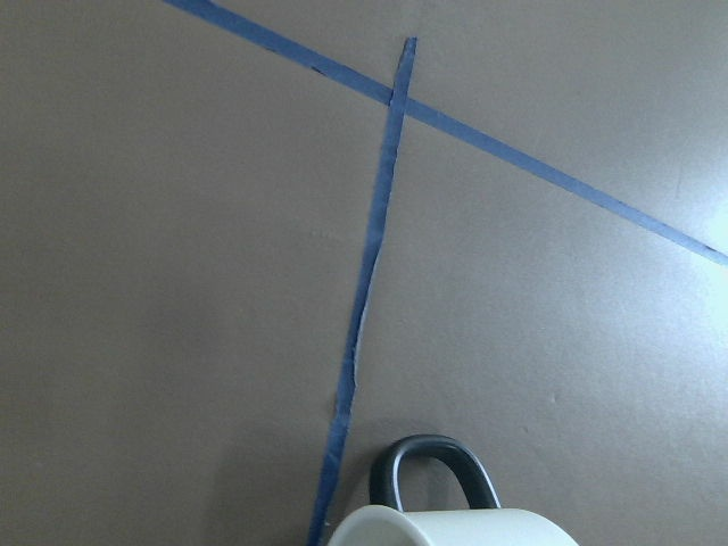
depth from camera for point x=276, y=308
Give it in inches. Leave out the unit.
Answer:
9.3
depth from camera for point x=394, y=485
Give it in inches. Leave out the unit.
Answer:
9.3
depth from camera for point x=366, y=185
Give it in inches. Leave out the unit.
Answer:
10.5
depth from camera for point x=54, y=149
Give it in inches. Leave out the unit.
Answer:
7.8
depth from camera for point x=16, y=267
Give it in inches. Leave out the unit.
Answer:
7.5
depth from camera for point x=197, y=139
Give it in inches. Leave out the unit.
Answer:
8.9
